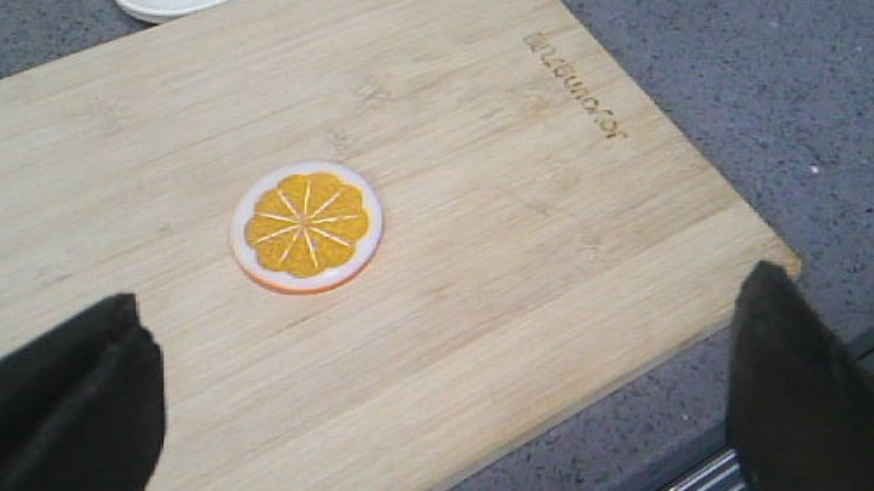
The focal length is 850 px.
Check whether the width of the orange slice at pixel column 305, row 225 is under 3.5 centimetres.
no
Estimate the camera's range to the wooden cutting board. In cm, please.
32.7 centimetres
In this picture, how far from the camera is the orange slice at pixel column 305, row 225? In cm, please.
32.4 centimetres
